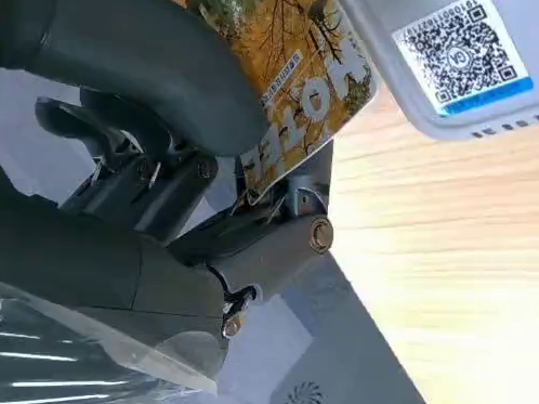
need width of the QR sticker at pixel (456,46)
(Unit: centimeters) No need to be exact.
About 2 cm.
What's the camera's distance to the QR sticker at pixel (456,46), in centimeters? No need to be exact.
About 10 cm.
